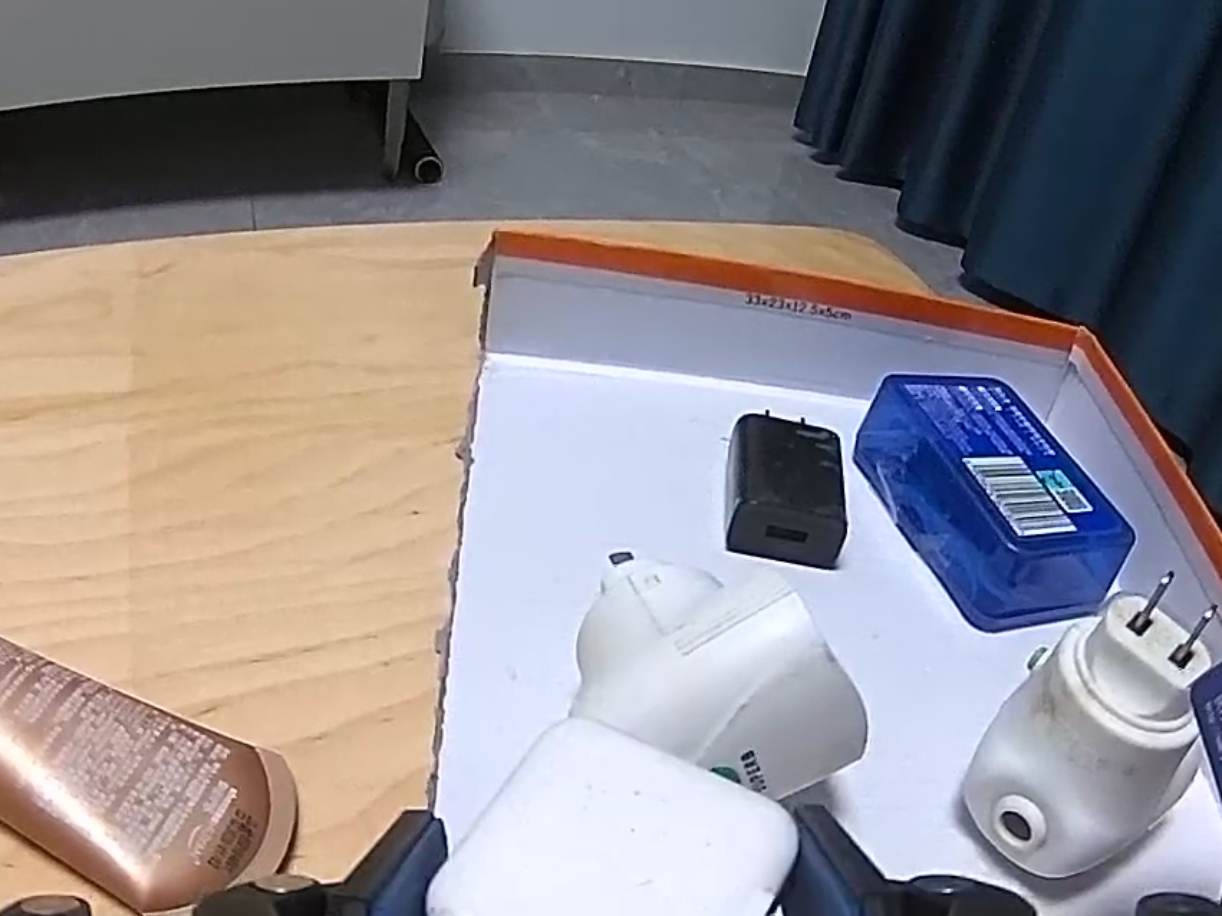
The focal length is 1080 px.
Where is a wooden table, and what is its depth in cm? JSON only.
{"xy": [164, 411], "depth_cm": 33.1}
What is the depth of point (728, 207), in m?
1.470
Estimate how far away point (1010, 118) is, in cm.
129.6
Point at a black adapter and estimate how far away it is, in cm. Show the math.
Location: (781, 500)
Endpoints: (725, 486), (844, 494)
Size in pixels = sqrt((844 - 725)^2 + (494 - 486)^2) = 119 px
Real size ≈ 3.6 cm
Distance = focal length * real size / size in pixels = 1080 * 3.6 / 119 = 32.7 cm
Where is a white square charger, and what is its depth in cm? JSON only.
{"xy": [615, 900], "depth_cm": 12.9}
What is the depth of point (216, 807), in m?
0.214
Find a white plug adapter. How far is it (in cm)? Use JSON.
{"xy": [714, 678], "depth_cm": 21.4}
